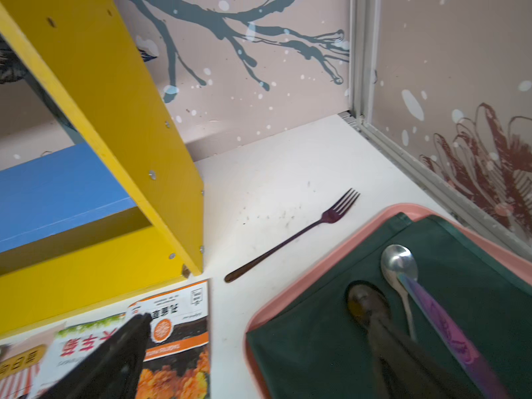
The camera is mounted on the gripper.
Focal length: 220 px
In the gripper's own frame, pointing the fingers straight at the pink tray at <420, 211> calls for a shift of 20.3 centimeters right and 5.3 centimeters down.
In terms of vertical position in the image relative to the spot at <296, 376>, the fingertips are further up.
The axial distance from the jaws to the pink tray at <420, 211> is 18.2 centimeters.
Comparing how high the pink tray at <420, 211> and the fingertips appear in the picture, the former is higher.
